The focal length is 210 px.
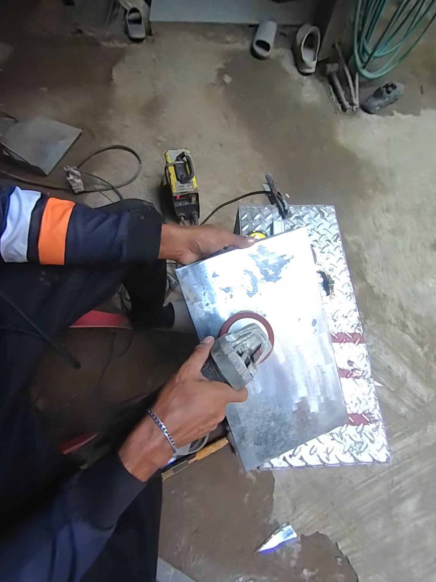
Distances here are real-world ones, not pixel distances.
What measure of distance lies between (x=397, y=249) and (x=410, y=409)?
660mm

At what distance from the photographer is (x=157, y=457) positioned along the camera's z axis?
236 millimetres

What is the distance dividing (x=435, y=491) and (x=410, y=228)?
1008 millimetres

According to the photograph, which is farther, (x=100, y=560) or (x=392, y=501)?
(x=392, y=501)

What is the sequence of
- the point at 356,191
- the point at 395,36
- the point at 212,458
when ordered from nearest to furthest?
the point at 212,458 < the point at 356,191 < the point at 395,36

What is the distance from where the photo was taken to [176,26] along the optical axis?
120.0 centimetres

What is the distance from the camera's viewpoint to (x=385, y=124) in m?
1.190

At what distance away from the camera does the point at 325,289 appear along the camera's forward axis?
576mm

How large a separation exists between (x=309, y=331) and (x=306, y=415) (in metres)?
0.189

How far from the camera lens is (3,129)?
1.064m

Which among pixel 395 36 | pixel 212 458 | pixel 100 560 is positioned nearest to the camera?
pixel 100 560

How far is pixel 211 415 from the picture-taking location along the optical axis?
267mm

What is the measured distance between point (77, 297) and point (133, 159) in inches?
38.36

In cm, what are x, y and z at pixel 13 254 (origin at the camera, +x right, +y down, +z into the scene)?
(-27.8, -4.9, 28.9)

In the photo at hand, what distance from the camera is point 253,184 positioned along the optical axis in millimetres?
1042

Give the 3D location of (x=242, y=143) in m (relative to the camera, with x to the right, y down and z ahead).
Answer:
(0.133, -0.791, 1.142)

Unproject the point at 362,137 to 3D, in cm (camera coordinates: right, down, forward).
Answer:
(79.6, -84.1, 116.4)

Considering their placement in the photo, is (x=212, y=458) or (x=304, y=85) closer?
(x=212, y=458)

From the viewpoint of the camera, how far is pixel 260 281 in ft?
1.278

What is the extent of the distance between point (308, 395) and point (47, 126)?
1.574m

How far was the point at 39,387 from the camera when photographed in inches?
28.81

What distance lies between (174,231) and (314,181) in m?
1.093

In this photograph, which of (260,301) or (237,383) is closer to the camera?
(237,383)
